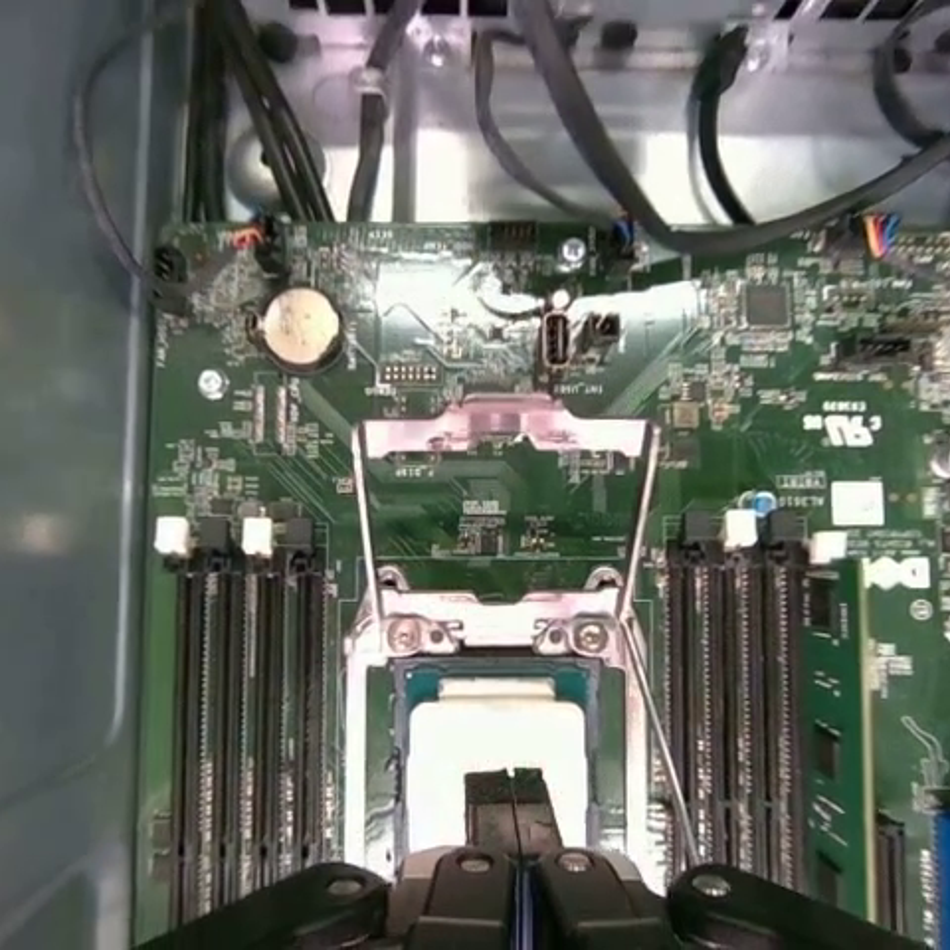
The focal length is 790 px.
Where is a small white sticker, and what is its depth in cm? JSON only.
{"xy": [855, 499], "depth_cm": 20.4}
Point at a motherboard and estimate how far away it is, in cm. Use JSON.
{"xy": [715, 543], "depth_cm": 19.3}
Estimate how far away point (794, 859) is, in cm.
19.3
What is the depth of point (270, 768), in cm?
19.4
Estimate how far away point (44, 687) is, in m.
0.159
